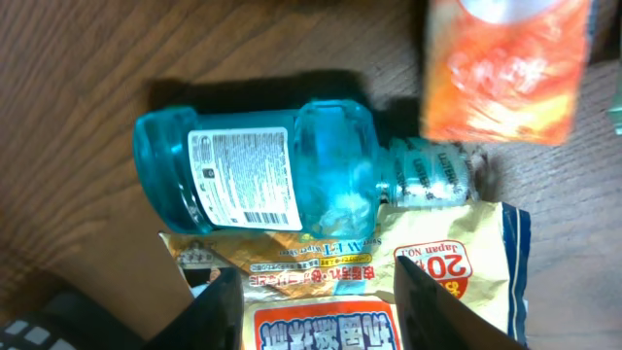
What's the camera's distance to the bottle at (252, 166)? The camera is 14.1 centimeters from the bottle at (252, 166).
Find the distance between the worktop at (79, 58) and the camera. 19.7 centimeters from the camera.
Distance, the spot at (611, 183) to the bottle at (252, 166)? 17.2 centimeters
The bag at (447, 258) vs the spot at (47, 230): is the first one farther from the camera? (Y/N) N
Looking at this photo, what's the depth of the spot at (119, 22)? Its depth is about 17.7 centimeters.
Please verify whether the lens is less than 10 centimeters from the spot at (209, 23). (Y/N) N
